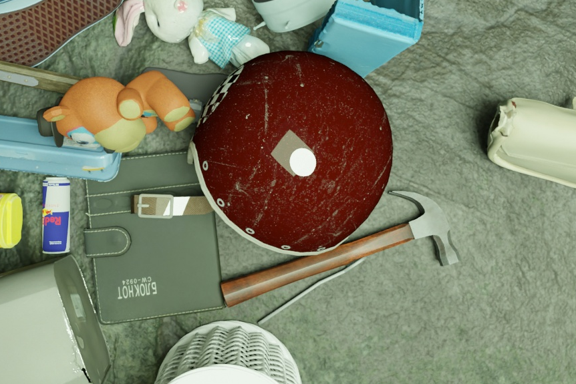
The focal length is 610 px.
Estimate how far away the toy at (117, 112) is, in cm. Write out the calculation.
Edge pixels: (42, 118), (190, 104)
True size parallel to the image plane: about 17.0 cm
Size in the image = sqrt((190 - 42)^2 + (118 - 104)^2) = 149 px
Distance from the camera = focal length * true size / size in the image = 610 * 17.0 / 149 = 69.6 cm
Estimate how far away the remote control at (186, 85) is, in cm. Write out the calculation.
Edge pixels: (142, 71), (225, 79)
True size parallel to the image plane: about 10.7 cm
Size in the image = sqrt((225 - 142)^2 + (79 - 71)^2) = 83 px
Distance from the camera = focal length * true size / size in the image = 610 * 10.7 / 83 = 78.6 cm
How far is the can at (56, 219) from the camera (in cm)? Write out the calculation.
Edge pixels: (56, 177), (55, 253)
True size parallel to the image plane: about 9.6 cm
Size in the image = sqrt((56 - 55)^2 + (253 - 177)^2) = 76 px
Distance from the camera = focal length * true size / size in the image = 610 * 9.6 / 76 = 77.1 cm
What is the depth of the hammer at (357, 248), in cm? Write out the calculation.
Edge pixels: (220, 286), (451, 242)
True size parallel to the image plane: about 30.0 cm
Size in the image = sqrt((451 - 220)^2 + (286 - 242)^2) = 235 px
Distance from the camera = focal length * true size / size in the image = 610 * 30.0 / 235 = 77.9 cm
